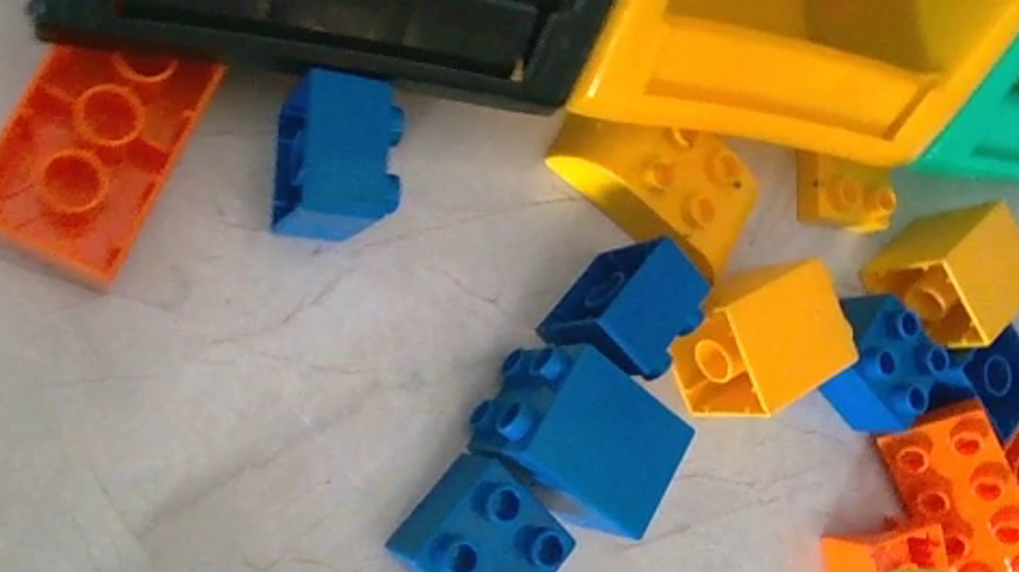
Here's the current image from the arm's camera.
Operator: Jaw opening for the orange lego located at 78,165? Roughly is fine.
Robot: approx. 0.03 metres
Operator: From the image, estimate how long the orange lego located at 78,165 really is. Roughly is fine.
Robot: approx. 0.05 metres
Operator: How far away from the viewer does the blue brick located at 482,542 sit? Roughly is fine.
Robot: approx. 0.20 metres
Operator: Give me the range from the camera to the orange lego located at 78,165. Roughly is fine.
Robot: approx. 0.17 metres
